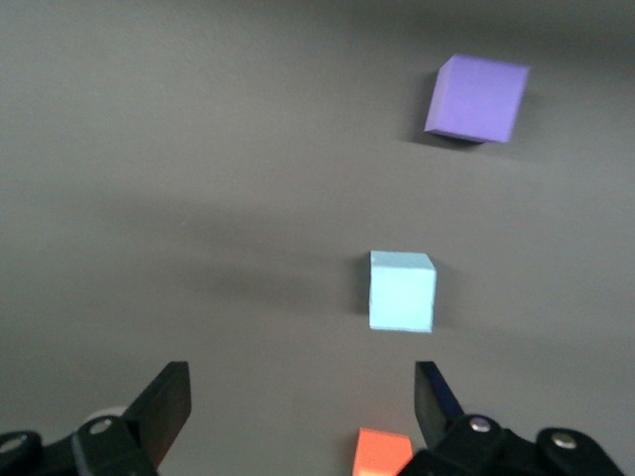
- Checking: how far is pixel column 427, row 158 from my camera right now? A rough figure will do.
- About 0.39 metres
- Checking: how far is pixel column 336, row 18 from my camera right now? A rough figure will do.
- About 0.37 metres
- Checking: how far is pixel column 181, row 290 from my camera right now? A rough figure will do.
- About 0.45 metres
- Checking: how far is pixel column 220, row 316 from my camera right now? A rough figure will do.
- About 0.45 metres
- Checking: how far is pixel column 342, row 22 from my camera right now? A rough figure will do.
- About 0.37 metres
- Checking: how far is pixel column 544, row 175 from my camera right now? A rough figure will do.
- About 0.38 metres
